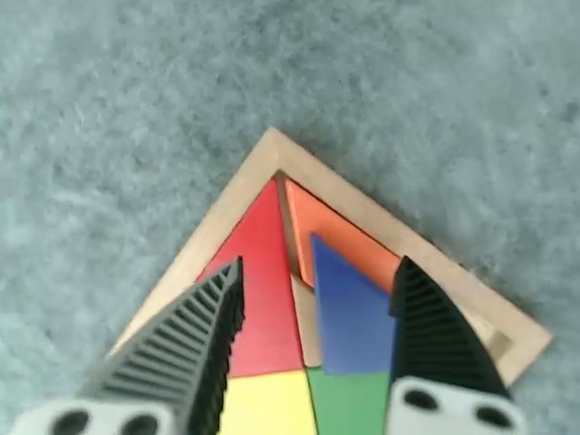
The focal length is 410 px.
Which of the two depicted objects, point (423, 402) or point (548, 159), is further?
point (548, 159)

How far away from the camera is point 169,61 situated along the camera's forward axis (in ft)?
0.388

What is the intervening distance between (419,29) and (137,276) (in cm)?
11.2

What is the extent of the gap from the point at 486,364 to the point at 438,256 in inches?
1.75

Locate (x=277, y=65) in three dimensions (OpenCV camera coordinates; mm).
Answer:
(-1, -41, 115)

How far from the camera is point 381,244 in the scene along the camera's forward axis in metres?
0.125

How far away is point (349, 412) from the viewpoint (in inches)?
5.19

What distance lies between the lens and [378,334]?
0.125 m

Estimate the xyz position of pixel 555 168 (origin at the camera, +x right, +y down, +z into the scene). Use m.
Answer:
(0.080, -0.013, 0.121)

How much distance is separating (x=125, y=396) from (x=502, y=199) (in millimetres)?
113

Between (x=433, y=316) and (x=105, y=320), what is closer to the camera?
(x=433, y=316)

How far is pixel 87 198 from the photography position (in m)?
0.130

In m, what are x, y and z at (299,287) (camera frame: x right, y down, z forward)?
(0.006, 0.023, 0.127)

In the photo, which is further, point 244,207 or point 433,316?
point 244,207

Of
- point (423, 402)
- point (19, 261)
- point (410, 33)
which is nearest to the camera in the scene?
point (423, 402)

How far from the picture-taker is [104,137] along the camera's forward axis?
126 mm

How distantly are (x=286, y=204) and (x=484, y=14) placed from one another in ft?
0.238

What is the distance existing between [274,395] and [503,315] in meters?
0.076

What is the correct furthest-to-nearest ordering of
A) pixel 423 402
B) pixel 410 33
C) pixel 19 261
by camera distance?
pixel 19 261 > pixel 410 33 > pixel 423 402

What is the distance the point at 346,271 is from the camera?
12.4 cm

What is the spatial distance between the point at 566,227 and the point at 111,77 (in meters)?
0.144

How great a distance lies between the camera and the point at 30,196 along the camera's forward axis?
0.130 m

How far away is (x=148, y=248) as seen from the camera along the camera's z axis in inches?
5.27
